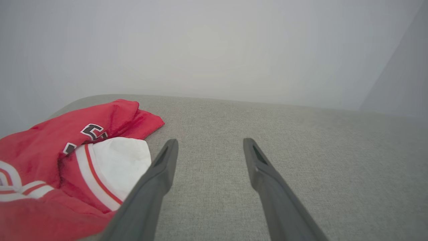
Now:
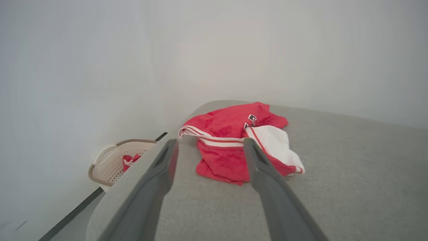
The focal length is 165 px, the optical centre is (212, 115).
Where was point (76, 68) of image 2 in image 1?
out of view
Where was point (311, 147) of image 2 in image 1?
[184, 153]
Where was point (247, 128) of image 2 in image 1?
[79, 149]
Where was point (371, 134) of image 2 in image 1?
[252, 123]
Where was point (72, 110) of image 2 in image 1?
out of view
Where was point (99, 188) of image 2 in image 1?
out of view
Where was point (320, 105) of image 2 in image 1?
[218, 92]
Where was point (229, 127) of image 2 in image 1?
[38, 156]
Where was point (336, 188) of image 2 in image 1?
[201, 211]
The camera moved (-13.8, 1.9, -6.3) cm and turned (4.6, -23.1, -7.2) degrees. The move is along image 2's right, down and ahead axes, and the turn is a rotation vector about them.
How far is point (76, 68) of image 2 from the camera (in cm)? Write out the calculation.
Match in image 1: out of view, so can't triangulate
Depth ≈ 52.8 cm
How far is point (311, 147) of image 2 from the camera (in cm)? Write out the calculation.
Match in image 1: (184, 153)
Lens distortion: small
With the camera's turn undone = (184, 153) rotated by (-4.6, 23.1, 7.2) degrees = (246, 168)
Shift in x = 246 - 311 = -65 px
Pixels from centre = 246 - 212 = 34 px
Depth = (focal length * move right - pixels from centre * move ahead) / shift = (165 * (-13.8) - 34 * (-6.3)) / (-65) = (-2277 - (-214.2)) / (-65) = -2062.8 / (-65) = 31.7 cm
